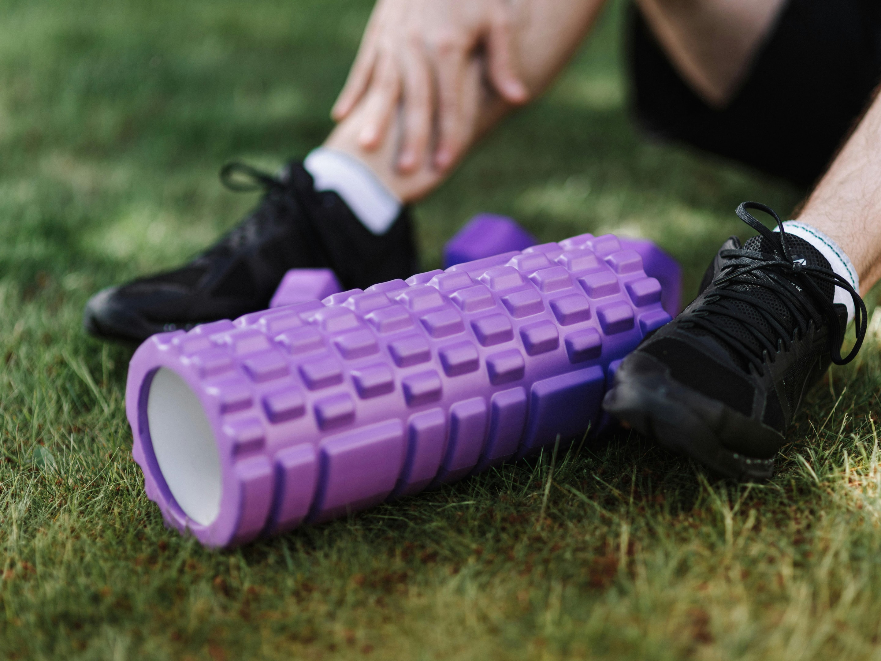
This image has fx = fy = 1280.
- Along the viewing direction, how far away is the black sneaker at 256,261?
(A) 97 centimetres (B) 64 centimetres
- (A) 97 centimetres
- What's the depth of the white inner tube of roller in this frame?
(A) 19 centimetres (B) 147 centimetres (C) 37 centimetres (D) 74 centimetres
- (D) 74 centimetres
- What's the range from the camera to the black sneaker sole at 684,419?
(A) 16 centimetres (B) 26 centimetres (C) 43 centimetres (D) 69 centimetres
- (D) 69 centimetres
- Of pixel 108,402 and pixel 462,389, which has the smaller depth?
(A) pixel 108,402 (B) pixel 462,389
- (B) pixel 462,389
- dist the black sneaker sole at 684,419 to the white inner tube of roller at 184,447?
(A) 61 centimetres (B) 129 centimetres (C) 273 centimetres (D) 29 centimetres
- (D) 29 centimetres
- Please give distance of the white sock at 833,259 from the black sneaker at 256,261.
(A) 44 centimetres (B) 22 centimetres (C) 86 centimetres (D) 168 centimetres
- (A) 44 centimetres
- camera to the white sock at 833,259 distance pls
(A) 36 centimetres (B) 17 centimetres (C) 78 centimetres (D) 168 centimetres
- (C) 78 centimetres
